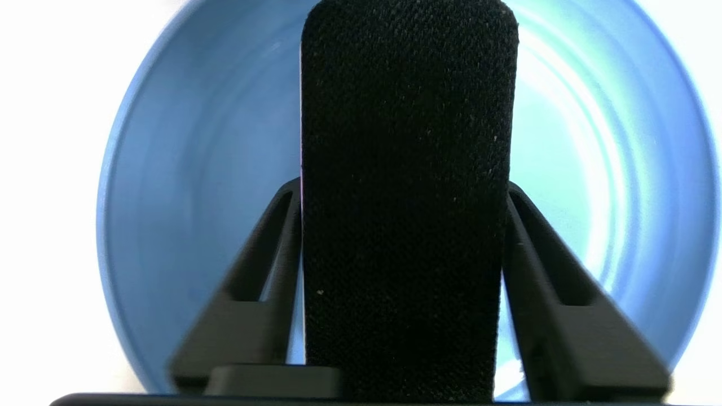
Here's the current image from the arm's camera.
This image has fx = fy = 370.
The spot at pixel (87, 339): more than 0.08 m from the lens or not? True or false?
Answer:
True.
What's the depth to the blue plate at pixel (186, 168), in m? Round it.
Answer:
0.13
From this vantage point, how far off is the spot at pixel (677, 246), in m? Round it.
Answer:
0.13
Estimate how far from the lens the spot at pixel (330, 119) is. Answer in m. Round it.
Answer:
0.09
the depth at the spot at pixel (96, 266), in m? Round it.
Answer:
0.14
how far away is the spot at pixel (225, 179) from the camera in this shot
Answer in m. Round it.
Answer:
0.14
depth of the spot at pixel (23, 49)
Answer in m. Round it.
Answer:
0.13
